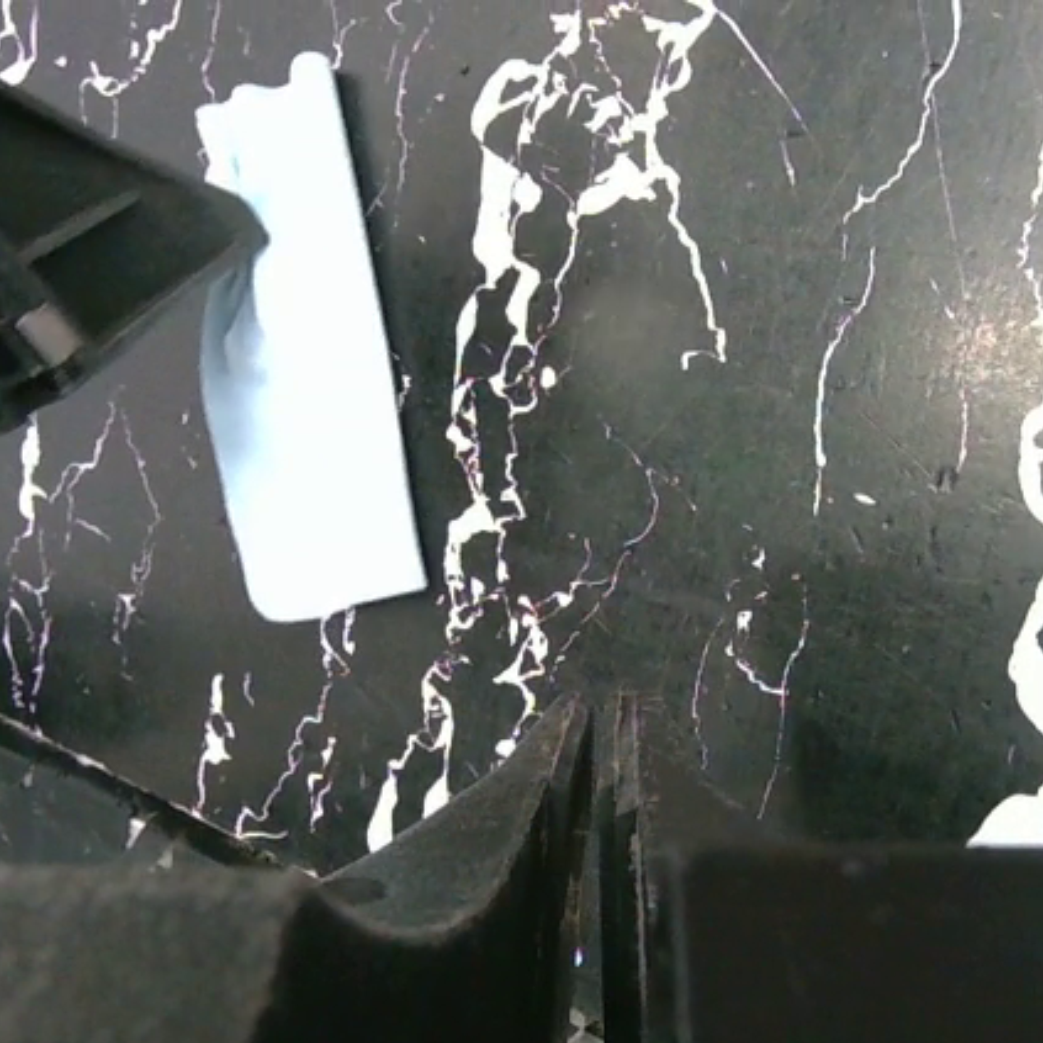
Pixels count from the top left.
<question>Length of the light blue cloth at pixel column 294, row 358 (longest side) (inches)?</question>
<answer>Around 5.6 in.</answer>
